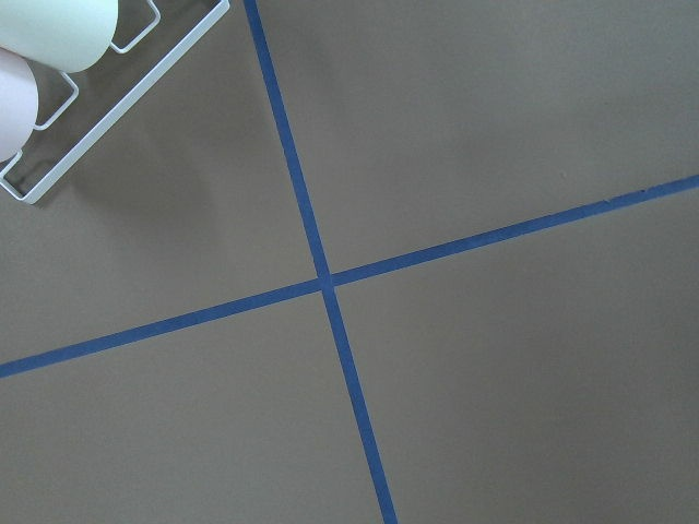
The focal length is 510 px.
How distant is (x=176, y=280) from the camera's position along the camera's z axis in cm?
39.2

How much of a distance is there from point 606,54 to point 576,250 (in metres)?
0.165

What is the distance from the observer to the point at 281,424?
38.5cm

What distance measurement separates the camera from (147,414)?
38.3 centimetres

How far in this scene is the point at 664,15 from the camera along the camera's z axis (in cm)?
41.9

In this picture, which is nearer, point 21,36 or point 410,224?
point 21,36

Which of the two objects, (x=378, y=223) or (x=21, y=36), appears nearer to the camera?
(x=21, y=36)

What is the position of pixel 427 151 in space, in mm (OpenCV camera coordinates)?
(62, -91, 405)

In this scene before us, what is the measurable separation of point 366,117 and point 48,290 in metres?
0.281

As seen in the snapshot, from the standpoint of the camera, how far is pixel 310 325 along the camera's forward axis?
392 millimetres

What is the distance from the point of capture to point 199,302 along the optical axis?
391mm

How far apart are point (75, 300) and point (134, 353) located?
0.061 metres

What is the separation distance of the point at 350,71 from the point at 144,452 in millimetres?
335

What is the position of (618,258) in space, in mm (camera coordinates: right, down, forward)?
(213, -5, 402)

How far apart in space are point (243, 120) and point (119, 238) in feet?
0.436

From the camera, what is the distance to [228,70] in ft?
1.330

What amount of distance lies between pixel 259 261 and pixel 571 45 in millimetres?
309

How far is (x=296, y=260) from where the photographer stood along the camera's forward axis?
0.395 metres

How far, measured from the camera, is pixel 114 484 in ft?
1.242

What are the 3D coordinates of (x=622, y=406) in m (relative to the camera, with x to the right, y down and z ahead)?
(0.211, 0.110, 0.393)
